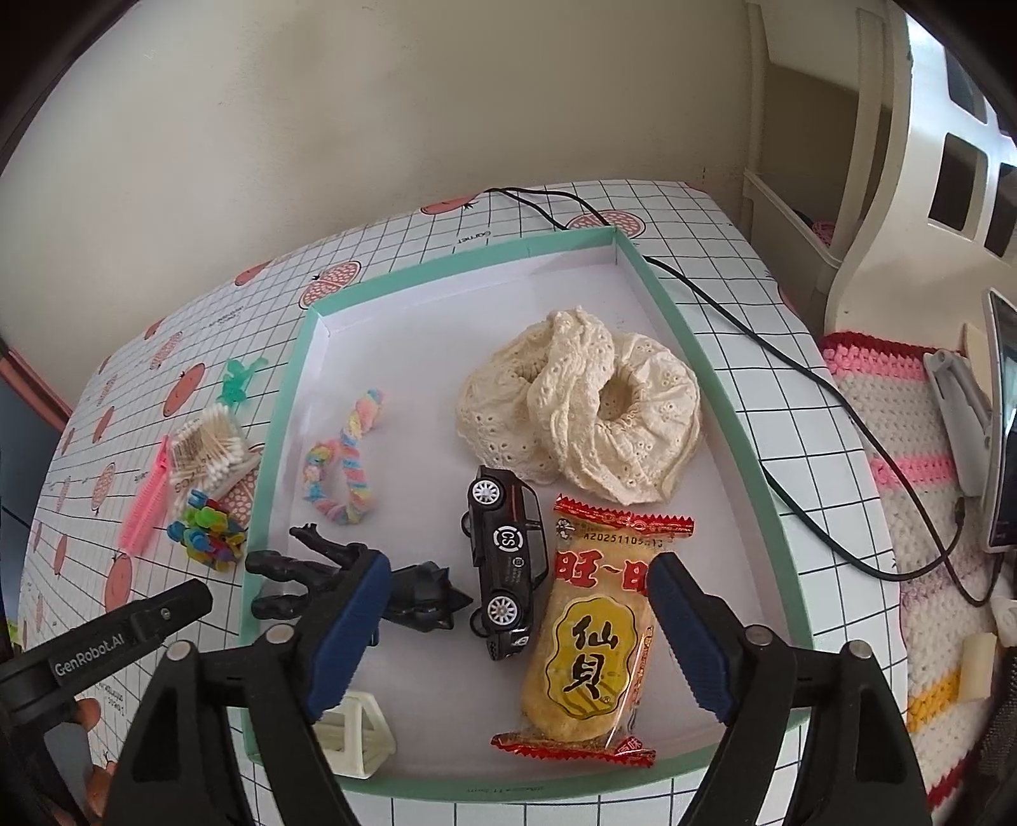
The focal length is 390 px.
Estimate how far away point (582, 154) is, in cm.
36.0
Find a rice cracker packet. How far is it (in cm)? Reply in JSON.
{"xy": [592, 649], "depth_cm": 11.4}
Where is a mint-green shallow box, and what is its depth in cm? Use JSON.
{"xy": [712, 385], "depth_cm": 15.9}
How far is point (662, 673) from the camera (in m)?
0.126
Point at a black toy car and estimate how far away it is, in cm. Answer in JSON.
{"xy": [509, 560], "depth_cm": 13.1}
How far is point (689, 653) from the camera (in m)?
0.075
